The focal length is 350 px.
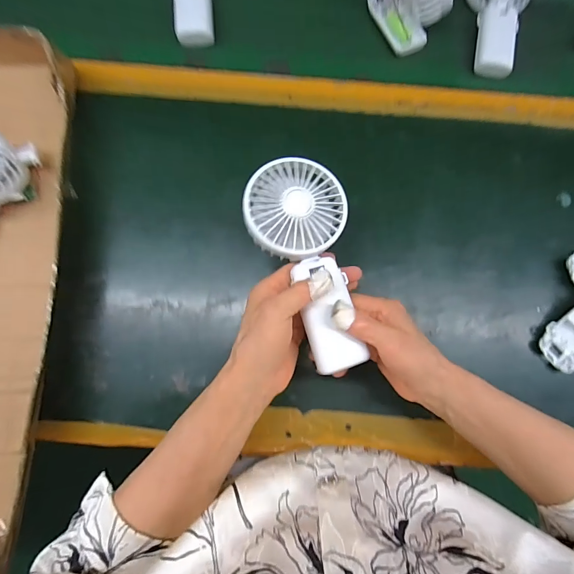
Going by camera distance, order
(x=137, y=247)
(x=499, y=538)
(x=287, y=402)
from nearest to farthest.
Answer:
1. (x=499, y=538)
2. (x=287, y=402)
3. (x=137, y=247)

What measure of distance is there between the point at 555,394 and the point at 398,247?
22.6 cm

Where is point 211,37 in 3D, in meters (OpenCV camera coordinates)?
(-0.095, -0.323, 0.451)

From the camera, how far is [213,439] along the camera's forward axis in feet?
0.91

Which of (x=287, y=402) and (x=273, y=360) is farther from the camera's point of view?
(x=287, y=402)

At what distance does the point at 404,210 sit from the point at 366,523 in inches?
11.91

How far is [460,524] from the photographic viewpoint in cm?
23.8

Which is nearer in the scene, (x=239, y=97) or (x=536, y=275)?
(x=536, y=275)

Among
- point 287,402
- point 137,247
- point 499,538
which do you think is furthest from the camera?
point 137,247

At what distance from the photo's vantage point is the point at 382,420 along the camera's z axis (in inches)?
14.11

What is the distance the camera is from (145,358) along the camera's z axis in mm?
382

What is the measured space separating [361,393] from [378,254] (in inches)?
5.83

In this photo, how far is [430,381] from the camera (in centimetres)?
27.2

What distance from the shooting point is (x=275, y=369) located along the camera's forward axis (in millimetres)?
272

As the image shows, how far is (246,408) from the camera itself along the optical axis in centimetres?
27.5

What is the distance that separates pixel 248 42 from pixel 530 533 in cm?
61.4

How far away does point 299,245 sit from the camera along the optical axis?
29.0 centimetres

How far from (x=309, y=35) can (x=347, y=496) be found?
1.818 feet

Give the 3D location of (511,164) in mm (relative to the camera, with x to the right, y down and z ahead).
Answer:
(274, -149, 404)

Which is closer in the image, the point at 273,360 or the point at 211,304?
the point at 273,360

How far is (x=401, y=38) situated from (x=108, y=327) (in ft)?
1.63

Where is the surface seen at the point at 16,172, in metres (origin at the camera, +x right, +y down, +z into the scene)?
(-0.283, -0.122, 0.394)

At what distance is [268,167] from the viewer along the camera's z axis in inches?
11.77
